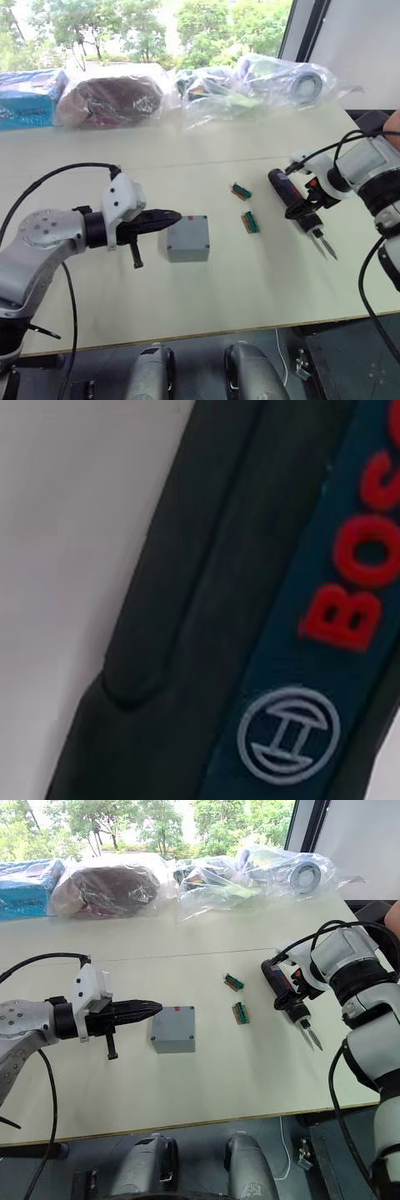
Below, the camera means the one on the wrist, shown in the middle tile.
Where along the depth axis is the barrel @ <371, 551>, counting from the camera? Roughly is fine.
Around 8 cm
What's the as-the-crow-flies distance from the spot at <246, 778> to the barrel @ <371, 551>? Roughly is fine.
Around 3 cm
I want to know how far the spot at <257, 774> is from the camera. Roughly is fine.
Around 8 cm
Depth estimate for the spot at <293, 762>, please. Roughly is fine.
Around 8 cm
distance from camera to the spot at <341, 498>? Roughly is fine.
Around 8 cm
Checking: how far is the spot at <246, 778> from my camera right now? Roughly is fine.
Around 8 cm
